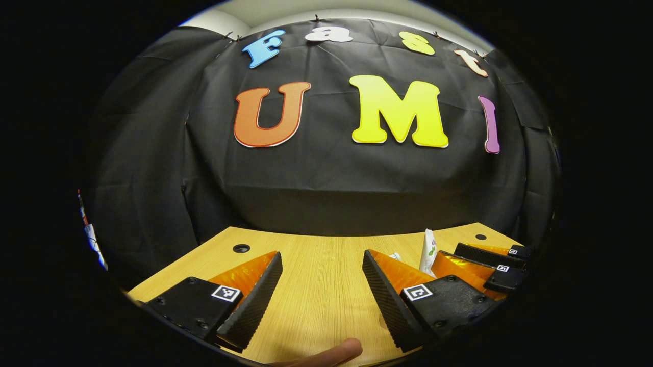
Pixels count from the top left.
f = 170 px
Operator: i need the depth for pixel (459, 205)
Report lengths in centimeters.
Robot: Depth: 46.0 cm.
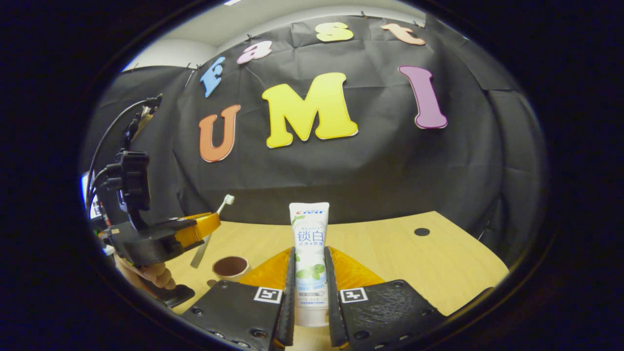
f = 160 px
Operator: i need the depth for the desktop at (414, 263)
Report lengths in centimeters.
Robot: Depth: 26.3 cm.
